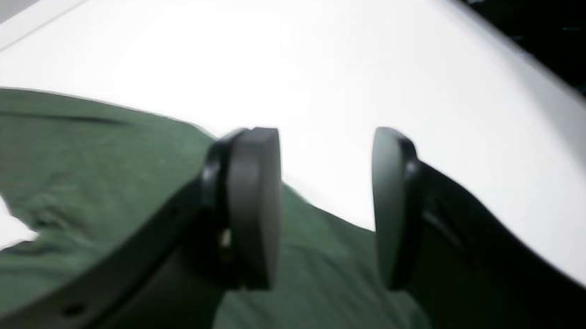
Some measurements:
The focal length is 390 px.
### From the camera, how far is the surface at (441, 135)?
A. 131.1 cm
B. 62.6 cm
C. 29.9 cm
C

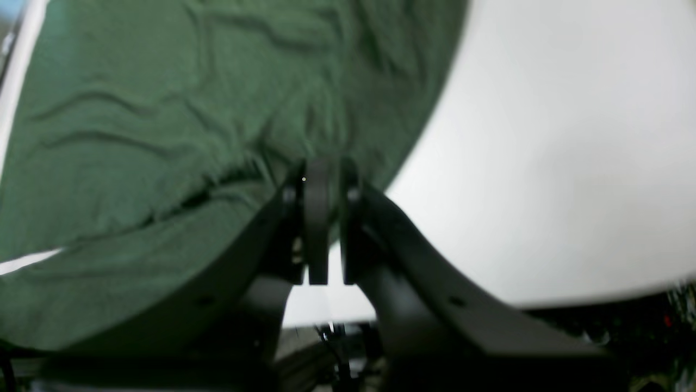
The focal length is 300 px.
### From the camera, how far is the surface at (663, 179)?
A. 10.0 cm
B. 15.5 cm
B

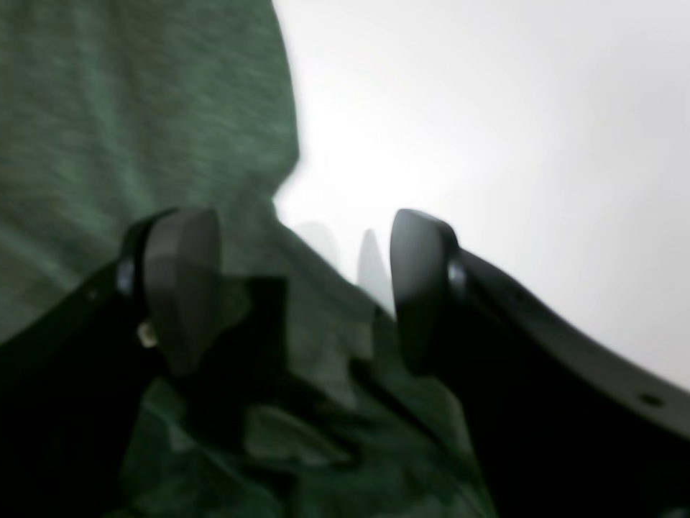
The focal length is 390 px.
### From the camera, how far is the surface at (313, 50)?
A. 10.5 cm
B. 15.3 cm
B

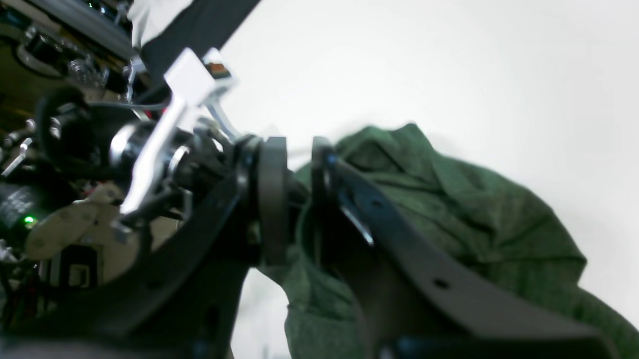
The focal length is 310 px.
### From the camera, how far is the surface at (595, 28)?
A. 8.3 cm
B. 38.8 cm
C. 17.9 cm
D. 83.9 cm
C

